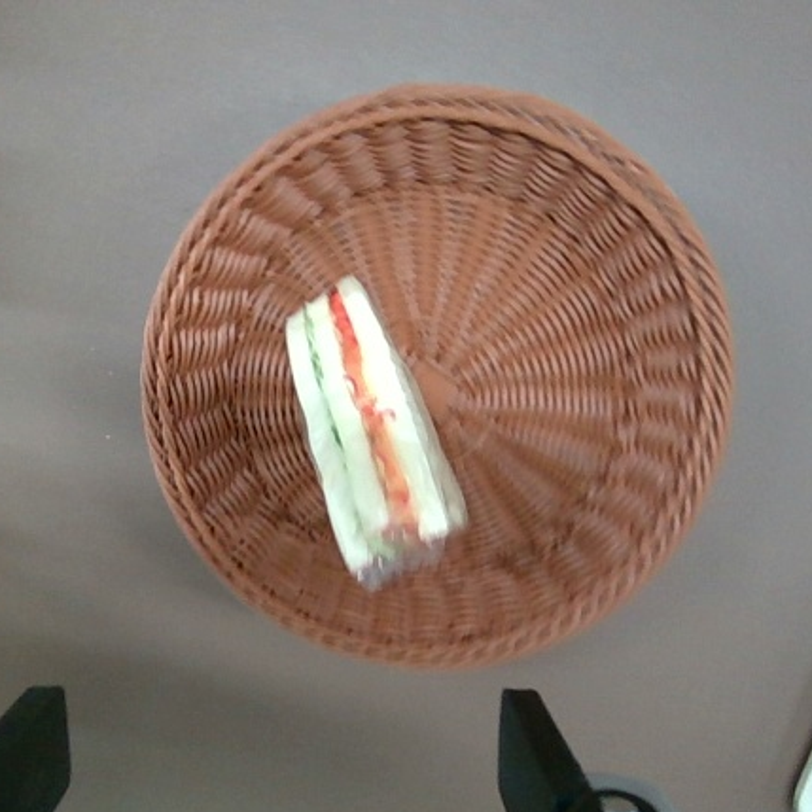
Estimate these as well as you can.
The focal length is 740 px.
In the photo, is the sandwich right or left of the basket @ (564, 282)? left
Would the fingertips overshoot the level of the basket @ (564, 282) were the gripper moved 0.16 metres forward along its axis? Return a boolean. False
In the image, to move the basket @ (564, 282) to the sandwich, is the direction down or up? down
